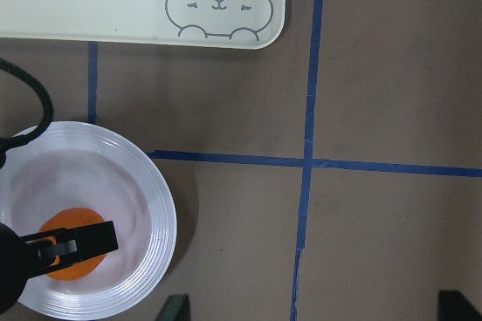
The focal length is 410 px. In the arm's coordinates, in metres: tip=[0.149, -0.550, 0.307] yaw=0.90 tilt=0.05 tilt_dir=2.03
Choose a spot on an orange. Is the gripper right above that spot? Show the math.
Orange: at (76, 216)
Spot straight below the gripper: (287, 186)
Error right in the picture ≈ -0.226 m
Error up in the picture ≈ -0.022 m
Picture right, in the arm's axes = (cos(yaw), sin(yaw)) = (cos(0.90), sin(0.90)) = (0.622, 0.783)
Picture up, in the arm's axes = (-sin(yaw), cos(yaw)) = (-0.783, 0.622)
Move = error right × picture right + error up × picture up = -0.226 × (0.622, 0.783) + (-0.022) × (-0.783, 0.622) = (-0.123, -0.191) m
New position = tip + move = (0.149, -0.550) + (-0.123, -0.191) = (0.026, -0.741) m
Length of the move = √((-0.123)² + (-0.191)²) = 0.227 m
Lined up (within 0.02 m)? 0.227 ≥ 0.02, so no
